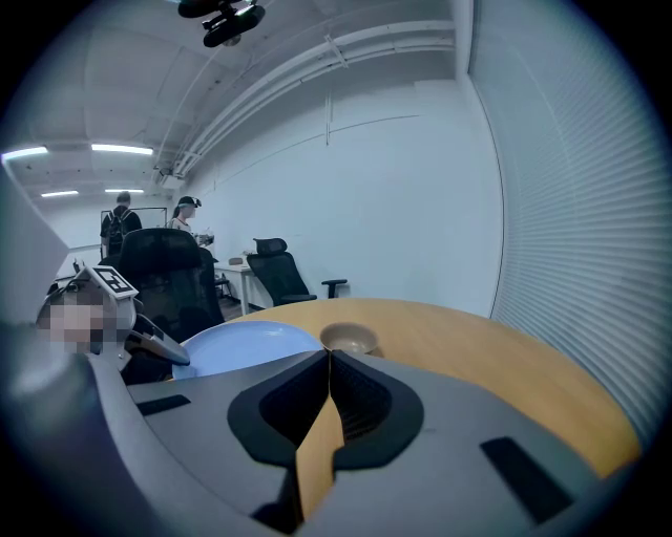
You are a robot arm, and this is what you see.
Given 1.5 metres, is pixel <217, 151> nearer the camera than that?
no

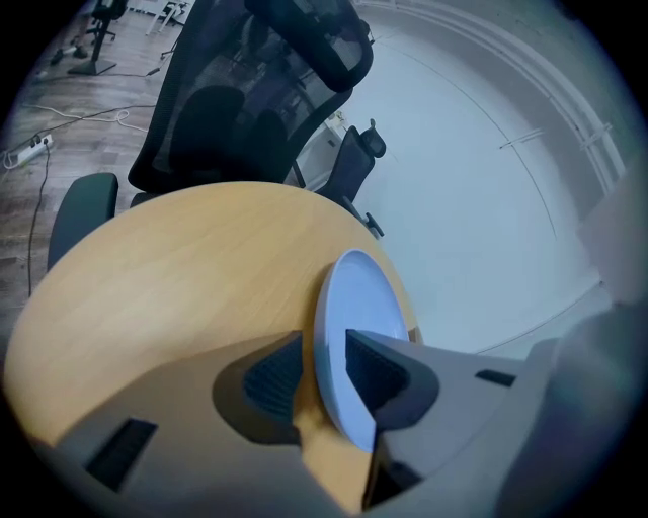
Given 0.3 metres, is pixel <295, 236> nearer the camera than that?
yes

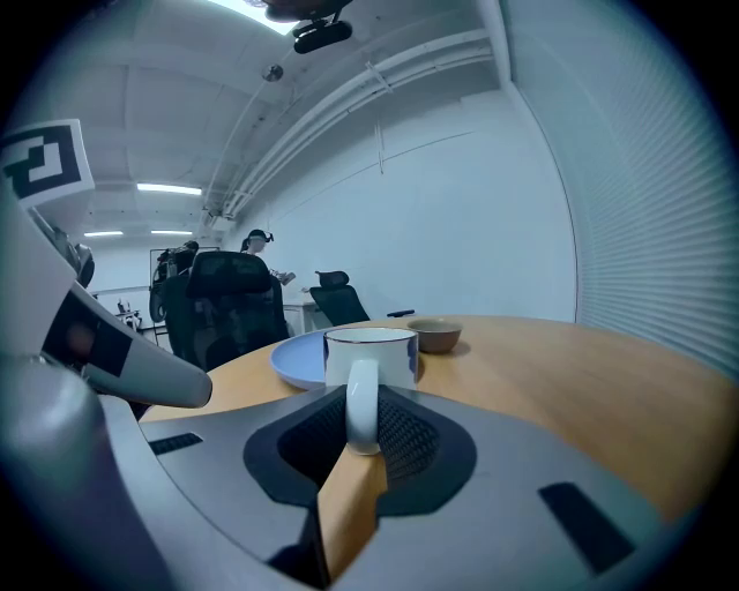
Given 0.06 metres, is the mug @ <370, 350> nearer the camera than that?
no

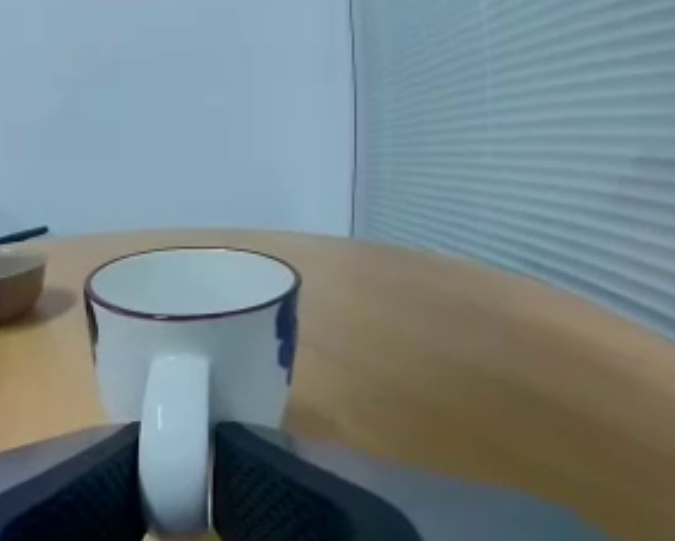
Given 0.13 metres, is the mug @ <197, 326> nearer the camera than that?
yes

